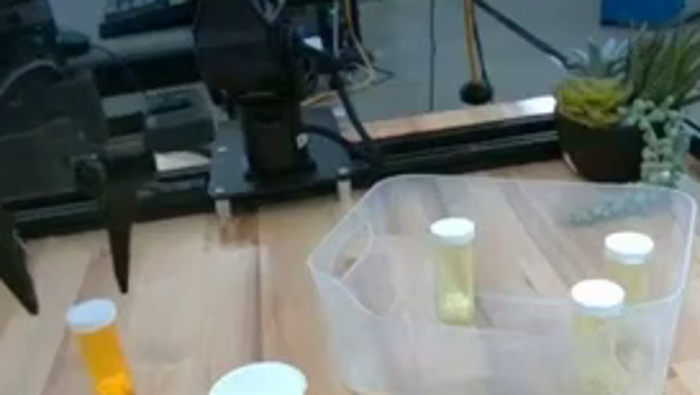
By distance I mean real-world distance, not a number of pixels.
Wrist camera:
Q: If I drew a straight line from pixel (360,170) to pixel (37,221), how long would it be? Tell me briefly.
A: ~28.0 cm
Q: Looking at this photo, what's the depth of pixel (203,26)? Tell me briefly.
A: Looks like 66.6 cm.
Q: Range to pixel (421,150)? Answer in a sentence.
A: It's roughly 79.7 cm from the lens.
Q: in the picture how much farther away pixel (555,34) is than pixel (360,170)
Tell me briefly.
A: Something like 330.3 cm.
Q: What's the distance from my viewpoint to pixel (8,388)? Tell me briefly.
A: About 51.1 cm.
